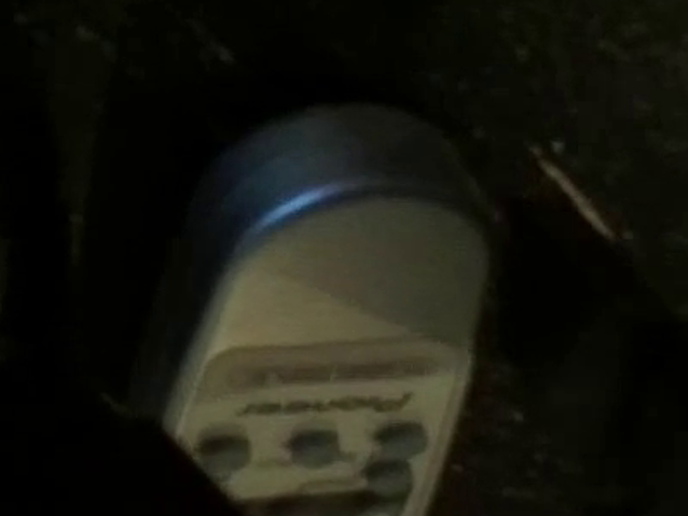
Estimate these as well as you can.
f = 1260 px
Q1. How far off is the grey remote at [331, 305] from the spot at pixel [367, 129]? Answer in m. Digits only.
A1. 0.021

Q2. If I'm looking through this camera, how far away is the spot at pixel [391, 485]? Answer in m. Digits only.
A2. 0.181

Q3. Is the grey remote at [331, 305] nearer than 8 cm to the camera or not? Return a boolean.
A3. false

